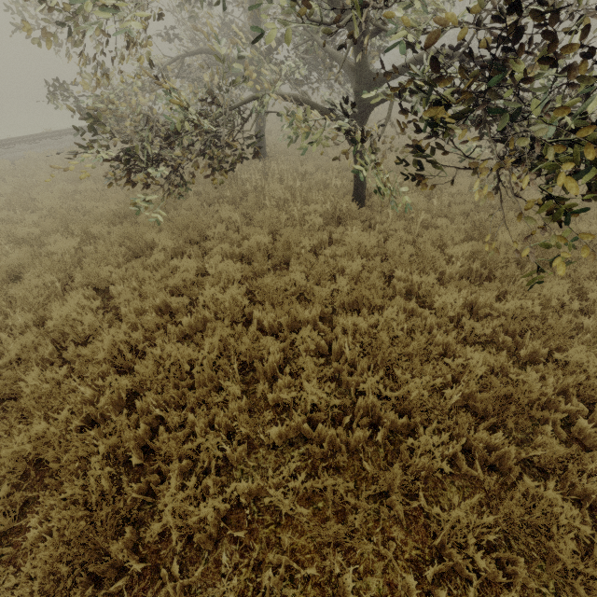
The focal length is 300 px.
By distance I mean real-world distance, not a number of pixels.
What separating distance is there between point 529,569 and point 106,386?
493 centimetres

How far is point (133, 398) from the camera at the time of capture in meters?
4.21

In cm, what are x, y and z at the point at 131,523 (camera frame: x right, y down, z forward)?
(-170, 230, 305)

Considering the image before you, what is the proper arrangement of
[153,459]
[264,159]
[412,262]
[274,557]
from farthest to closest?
1. [264,159]
2. [412,262]
3. [153,459]
4. [274,557]

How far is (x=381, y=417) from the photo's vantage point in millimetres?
3615

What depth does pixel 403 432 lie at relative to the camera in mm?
3652

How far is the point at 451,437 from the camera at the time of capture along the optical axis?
3.55 meters

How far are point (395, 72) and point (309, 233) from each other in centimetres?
371

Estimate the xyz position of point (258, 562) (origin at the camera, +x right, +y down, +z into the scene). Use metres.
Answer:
(-0.37, 2.44, 2.77)

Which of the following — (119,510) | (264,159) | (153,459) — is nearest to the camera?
(119,510)

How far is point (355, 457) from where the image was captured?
11.3 feet

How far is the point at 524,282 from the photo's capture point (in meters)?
5.33

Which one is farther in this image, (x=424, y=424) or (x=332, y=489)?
(x=424, y=424)

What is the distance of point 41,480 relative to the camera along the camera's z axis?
3406 mm

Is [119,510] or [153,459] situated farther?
[153,459]

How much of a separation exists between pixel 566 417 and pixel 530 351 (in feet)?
3.04

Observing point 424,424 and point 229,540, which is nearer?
point 229,540

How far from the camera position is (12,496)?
311 centimetres

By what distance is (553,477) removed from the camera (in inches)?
127

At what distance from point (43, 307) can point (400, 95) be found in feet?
22.3

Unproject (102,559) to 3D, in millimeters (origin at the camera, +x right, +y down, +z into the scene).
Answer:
(-1826, 2424, 2775)
